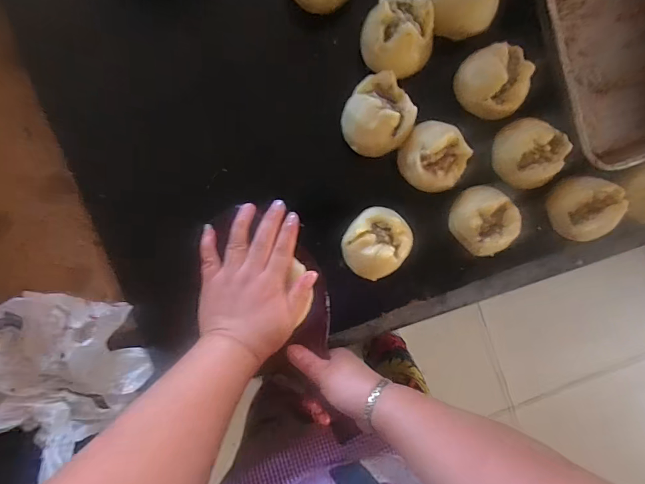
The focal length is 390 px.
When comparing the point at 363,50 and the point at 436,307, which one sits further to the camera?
the point at 436,307

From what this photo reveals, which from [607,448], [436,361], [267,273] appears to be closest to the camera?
[267,273]

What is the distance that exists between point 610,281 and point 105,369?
1699mm

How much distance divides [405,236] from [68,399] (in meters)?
0.444

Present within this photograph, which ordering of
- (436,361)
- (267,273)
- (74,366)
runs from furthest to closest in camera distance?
(436,361) > (74,366) > (267,273)

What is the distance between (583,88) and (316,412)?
0.498 metres

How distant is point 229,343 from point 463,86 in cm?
36.6

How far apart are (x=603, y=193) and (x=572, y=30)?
0.200m

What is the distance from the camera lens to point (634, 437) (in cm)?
157.1

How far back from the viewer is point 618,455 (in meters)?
1.656

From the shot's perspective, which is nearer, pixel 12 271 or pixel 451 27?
pixel 451 27

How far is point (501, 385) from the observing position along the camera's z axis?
48.97 inches

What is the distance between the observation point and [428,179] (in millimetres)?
408

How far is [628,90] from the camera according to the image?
0.445 metres

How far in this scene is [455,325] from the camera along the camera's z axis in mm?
1255

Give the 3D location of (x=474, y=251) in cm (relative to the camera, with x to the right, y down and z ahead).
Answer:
(17.5, 1.1, 43.6)

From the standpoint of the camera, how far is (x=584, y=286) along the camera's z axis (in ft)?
5.200

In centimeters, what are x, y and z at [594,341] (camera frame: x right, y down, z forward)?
(115.6, 42.4, 159.4)

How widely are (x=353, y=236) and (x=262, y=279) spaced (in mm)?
107

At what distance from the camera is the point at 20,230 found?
47.0 centimetres

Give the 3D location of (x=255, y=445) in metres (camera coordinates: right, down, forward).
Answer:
(-0.114, 0.352, 0.673)

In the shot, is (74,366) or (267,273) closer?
(267,273)

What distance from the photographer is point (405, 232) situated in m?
0.425
